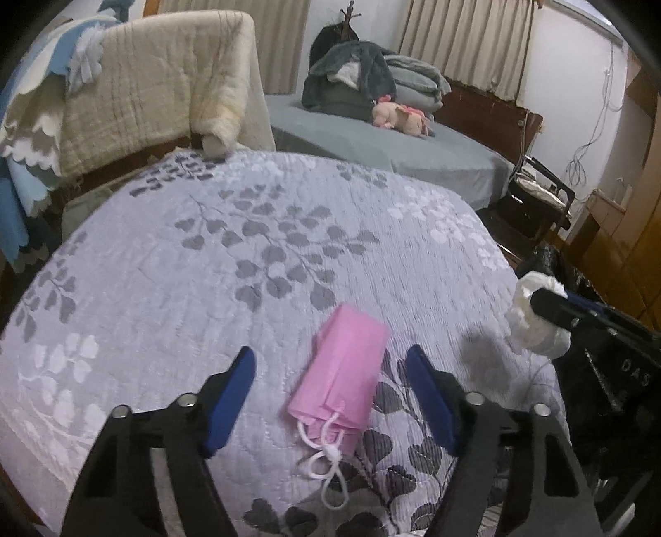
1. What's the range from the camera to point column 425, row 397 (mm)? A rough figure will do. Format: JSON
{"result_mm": 89}
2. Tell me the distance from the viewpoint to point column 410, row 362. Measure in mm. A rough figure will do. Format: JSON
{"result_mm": 111}
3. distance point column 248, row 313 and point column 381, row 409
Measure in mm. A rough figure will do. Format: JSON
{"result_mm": 110}
